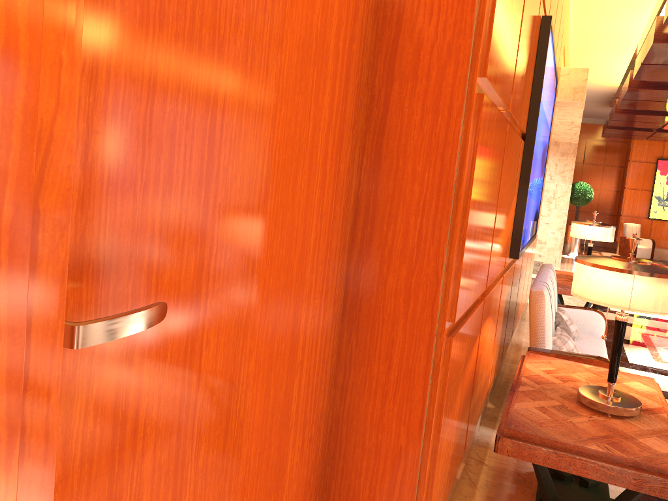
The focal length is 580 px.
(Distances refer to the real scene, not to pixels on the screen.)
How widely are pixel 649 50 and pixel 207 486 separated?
7042 mm

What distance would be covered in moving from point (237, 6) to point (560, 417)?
2152mm

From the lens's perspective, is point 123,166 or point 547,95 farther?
point 547,95

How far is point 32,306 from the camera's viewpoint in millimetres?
378

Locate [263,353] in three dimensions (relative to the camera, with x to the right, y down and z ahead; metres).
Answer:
(-0.18, 0.32, 1.47)

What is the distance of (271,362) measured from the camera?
1518mm

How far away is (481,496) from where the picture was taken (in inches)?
115

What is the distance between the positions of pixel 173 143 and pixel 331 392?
4.01ft

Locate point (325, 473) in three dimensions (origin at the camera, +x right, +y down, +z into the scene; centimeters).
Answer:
(-3, 86, 203)

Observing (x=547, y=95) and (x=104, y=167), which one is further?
(x=547, y=95)

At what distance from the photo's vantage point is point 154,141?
3.24 ft

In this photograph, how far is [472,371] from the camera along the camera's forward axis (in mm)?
2562

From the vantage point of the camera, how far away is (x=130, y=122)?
36.4 inches

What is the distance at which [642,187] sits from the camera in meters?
16.7

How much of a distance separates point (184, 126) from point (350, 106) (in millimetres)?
834

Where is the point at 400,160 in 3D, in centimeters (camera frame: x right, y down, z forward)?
(21, -22, 187)

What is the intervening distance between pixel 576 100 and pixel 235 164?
23.2ft

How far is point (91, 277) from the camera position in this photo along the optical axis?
2.93 ft

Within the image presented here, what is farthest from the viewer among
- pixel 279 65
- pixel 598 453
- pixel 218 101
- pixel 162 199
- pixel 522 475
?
pixel 522 475

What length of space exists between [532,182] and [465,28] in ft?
7.66

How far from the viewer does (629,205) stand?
55.3ft

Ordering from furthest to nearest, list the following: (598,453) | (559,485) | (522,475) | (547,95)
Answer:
(547,95), (522,475), (559,485), (598,453)

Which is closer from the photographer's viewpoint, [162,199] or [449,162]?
[162,199]
